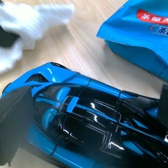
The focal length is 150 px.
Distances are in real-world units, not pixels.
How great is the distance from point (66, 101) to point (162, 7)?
0.102m

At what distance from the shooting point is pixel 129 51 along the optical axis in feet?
0.464

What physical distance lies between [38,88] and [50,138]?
1.57 inches

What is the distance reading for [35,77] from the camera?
124mm

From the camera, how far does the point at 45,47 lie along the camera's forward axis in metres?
0.172

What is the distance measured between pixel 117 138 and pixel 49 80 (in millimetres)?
67

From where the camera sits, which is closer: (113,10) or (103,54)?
(103,54)

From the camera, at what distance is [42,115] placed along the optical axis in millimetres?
102

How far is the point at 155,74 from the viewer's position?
143mm

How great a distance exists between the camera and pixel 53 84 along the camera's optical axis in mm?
116

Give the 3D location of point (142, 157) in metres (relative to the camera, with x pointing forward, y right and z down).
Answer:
(0.082, 0.031, 0.039)

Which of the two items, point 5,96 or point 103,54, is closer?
point 5,96

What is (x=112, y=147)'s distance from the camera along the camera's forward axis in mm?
82

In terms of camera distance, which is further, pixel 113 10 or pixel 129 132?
pixel 113 10

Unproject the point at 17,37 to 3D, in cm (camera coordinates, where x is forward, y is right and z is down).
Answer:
(13.9, -6.1, -4.3)

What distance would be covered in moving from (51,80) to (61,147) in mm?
51

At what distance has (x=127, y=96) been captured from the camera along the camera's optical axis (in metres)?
0.107
